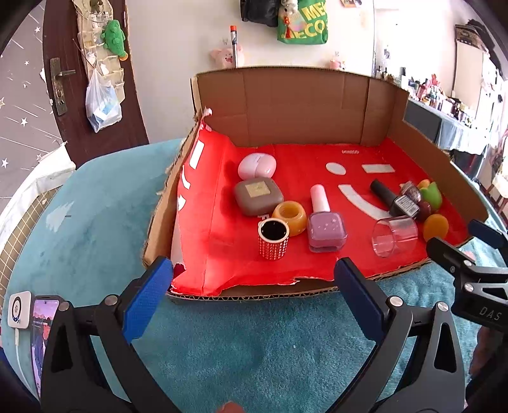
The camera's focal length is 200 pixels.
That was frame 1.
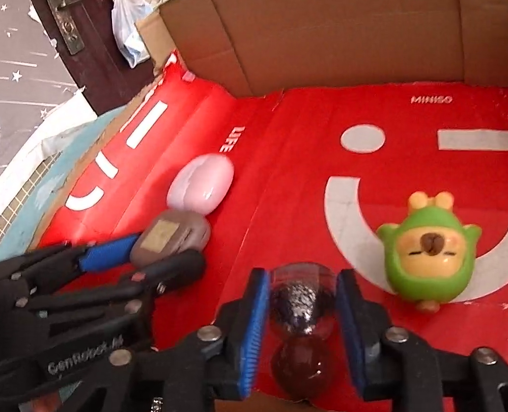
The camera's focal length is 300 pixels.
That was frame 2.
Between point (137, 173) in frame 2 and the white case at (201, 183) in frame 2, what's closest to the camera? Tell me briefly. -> The white case at (201, 183) in frame 2 is closer.
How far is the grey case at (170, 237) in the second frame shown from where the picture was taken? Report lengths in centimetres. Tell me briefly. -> Roughly 17.8 centimetres.
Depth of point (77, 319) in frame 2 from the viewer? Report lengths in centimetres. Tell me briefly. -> Close to 9.8 centimetres.
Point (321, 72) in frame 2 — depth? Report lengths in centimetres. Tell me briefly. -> Looks like 25.6 centimetres.
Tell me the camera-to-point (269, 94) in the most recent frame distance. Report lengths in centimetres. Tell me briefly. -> It's roughly 29.8 centimetres from the lens.
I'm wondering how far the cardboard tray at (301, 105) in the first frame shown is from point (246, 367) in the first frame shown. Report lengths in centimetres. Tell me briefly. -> approx 33.7 centimetres
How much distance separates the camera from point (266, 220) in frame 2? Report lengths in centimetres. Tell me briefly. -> It's about 18.7 centimetres away.
